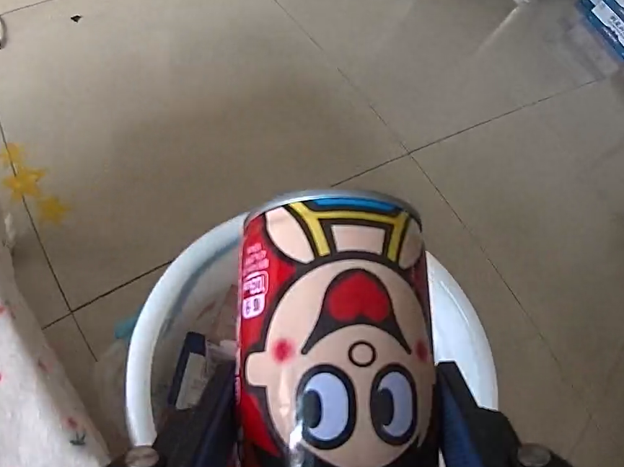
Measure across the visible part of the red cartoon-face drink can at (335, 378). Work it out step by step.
Actual size ≈ 4.5 cm
Edge pixels: (236, 380), (433, 378)
Size in pixels = √((433 - 236)² + (380 - 378)²) = 197 px
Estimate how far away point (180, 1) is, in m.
0.703
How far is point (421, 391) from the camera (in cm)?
9.4
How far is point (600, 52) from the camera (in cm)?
183.9
